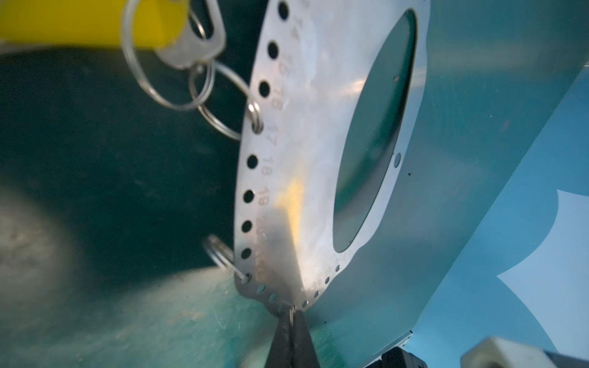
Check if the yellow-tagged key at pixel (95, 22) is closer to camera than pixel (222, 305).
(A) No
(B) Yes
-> B
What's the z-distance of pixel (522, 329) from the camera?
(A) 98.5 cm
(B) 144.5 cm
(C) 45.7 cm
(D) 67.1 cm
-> C
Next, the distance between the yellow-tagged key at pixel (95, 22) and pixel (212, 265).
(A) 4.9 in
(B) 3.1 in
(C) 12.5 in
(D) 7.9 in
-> B
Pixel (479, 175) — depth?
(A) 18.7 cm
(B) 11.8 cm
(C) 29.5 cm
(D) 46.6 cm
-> C
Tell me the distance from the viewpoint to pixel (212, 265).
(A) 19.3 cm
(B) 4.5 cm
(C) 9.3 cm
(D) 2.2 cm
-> C
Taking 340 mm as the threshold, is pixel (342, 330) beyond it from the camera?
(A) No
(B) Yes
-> A
